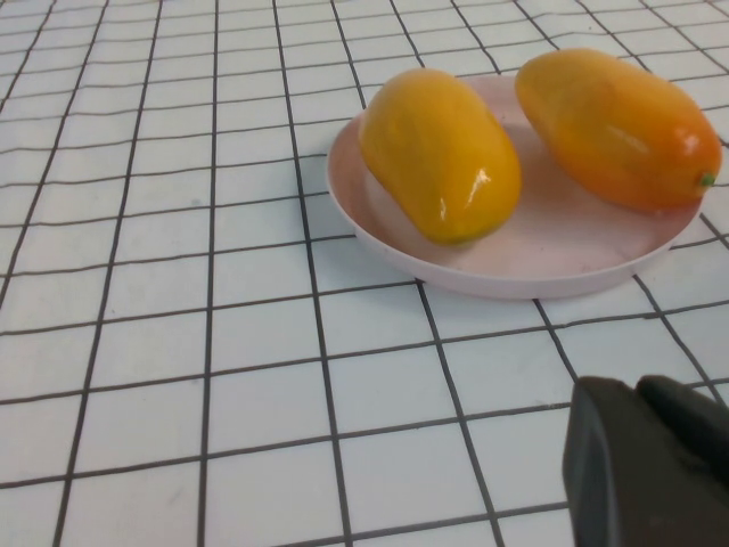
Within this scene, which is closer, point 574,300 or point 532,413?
point 532,413

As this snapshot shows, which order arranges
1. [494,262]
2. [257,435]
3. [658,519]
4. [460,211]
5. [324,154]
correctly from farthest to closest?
[324,154], [494,262], [460,211], [257,435], [658,519]

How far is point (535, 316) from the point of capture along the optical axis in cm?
29.8

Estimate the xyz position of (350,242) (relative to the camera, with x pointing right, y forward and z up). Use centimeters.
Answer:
(-0.5, 34.4, 2.1)

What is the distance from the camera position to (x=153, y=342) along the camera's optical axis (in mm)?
300

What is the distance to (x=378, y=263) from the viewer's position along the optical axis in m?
0.330

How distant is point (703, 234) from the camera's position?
1.090 feet

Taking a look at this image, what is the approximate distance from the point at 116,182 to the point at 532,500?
288 millimetres

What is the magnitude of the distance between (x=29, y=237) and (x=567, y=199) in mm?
280

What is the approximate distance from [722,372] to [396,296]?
0.134 metres

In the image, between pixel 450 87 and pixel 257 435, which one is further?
pixel 450 87

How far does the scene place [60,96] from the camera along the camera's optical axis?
480 millimetres

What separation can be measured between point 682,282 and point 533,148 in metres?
0.119

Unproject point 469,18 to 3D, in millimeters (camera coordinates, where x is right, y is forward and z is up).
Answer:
(86, 545, 208)

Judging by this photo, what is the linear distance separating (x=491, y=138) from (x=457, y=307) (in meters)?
0.078

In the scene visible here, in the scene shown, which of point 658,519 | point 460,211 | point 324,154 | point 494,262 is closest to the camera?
point 658,519

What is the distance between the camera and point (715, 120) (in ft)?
1.341

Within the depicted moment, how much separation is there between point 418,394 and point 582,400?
167mm

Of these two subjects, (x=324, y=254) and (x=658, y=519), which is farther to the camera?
(x=324, y=254)

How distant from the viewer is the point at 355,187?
364mm

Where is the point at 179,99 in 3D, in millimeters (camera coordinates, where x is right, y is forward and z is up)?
(-123, 470, 125)

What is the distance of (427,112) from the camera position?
0.319 meters

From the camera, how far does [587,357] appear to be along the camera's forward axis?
0.916ft
